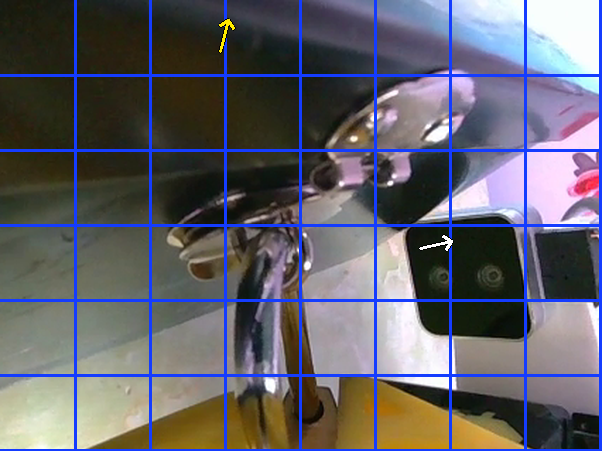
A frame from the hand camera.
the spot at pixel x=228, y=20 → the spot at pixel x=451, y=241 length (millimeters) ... 159
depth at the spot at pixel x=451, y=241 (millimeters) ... 189
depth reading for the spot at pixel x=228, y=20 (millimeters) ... 41
